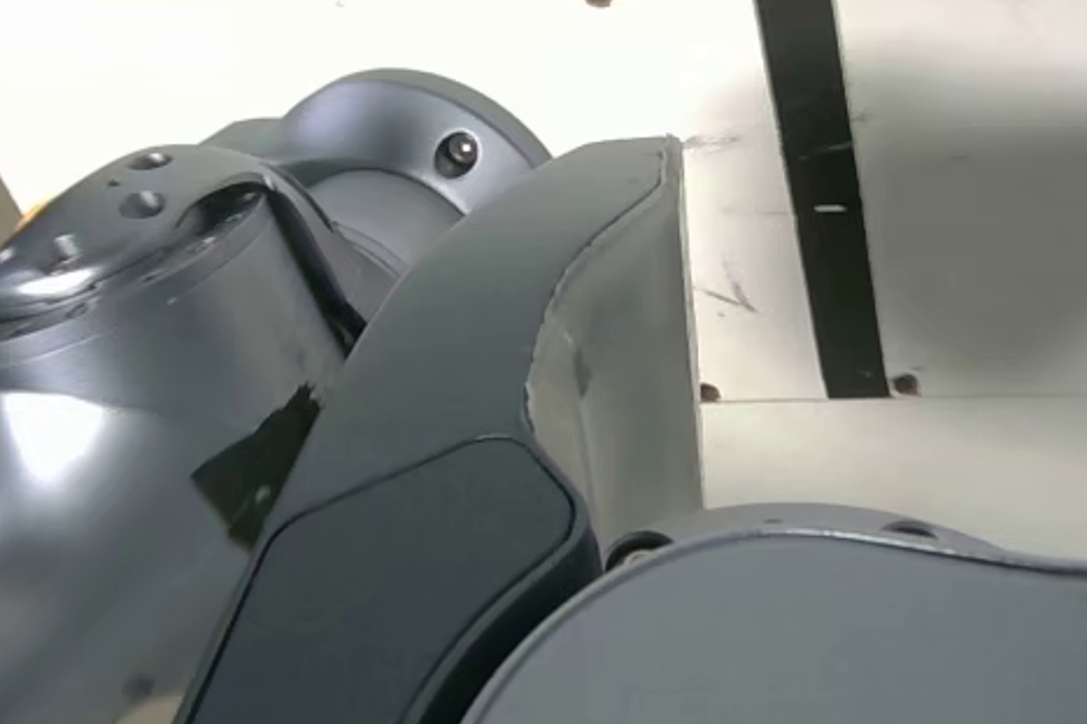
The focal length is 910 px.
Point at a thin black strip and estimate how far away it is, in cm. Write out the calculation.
Position in the image: (820, 152)
Endpoints: (783, 163), (852, 153)
Span in the image = √((852 - 783)² + (163 - 153)²) = 70 px
Actual span ≈ 1.9 cm
Distance from the camera = focal length · actual span / span in the image = 910 · 1.9 / 70 = 24.7 cm
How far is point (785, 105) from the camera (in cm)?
24.6
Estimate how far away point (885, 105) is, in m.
0.24
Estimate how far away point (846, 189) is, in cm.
25.4
